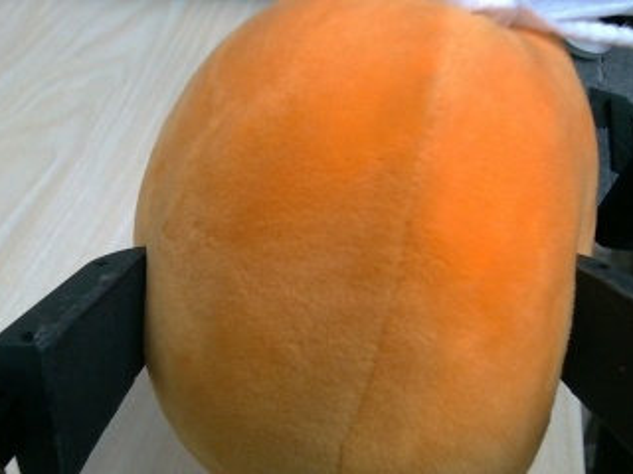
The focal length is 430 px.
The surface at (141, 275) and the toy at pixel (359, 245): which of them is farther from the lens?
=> surface at (141, 275)
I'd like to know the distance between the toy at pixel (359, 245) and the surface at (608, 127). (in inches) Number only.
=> 56.8
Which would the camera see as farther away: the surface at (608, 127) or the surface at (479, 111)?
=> surface at (608, 127)
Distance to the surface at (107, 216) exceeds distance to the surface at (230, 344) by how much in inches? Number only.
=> 4.2
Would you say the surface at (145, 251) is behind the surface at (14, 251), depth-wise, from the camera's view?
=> No.
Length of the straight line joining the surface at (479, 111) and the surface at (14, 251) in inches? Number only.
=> 6.8
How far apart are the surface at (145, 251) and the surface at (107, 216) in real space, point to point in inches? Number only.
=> 4.0
